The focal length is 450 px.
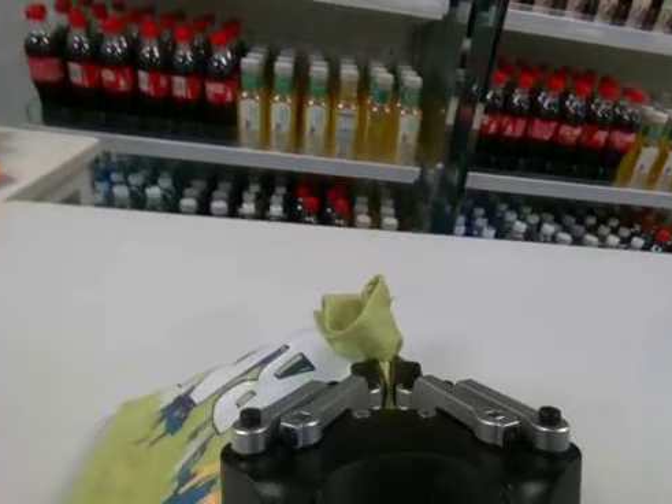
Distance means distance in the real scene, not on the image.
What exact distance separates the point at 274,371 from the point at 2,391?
0.185 metres

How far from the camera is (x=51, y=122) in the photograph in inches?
40.09

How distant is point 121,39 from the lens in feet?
3.127

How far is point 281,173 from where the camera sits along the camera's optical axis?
4.228ft

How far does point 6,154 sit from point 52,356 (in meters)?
0.497

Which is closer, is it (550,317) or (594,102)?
(550,317)

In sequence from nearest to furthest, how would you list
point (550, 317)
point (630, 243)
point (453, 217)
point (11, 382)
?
point (11, 382) → point (550, 317) → point (453, 217) → point (630, 243)

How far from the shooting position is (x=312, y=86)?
3.294ft

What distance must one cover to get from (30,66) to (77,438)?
0.958 meters

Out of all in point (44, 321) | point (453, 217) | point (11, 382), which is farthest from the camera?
point (453, 217)

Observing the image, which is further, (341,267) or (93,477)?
(341,267)

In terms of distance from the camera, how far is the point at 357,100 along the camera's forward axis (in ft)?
3.439

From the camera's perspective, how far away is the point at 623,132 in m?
1.065

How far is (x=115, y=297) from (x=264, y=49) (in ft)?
2.749

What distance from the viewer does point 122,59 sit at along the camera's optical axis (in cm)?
96.1

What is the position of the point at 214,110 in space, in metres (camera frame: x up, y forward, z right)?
(0.313, 1.016, -0.268)

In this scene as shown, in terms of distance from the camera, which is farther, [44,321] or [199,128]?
[199,128]

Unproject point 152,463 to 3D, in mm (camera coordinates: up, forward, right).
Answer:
(-129, 277, -111)

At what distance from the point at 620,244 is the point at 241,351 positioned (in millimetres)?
1210

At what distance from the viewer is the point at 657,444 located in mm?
334

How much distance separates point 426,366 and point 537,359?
0.111 meters

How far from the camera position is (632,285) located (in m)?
0.549

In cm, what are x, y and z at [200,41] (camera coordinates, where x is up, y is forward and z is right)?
(44.7, 97.9, -28.7)
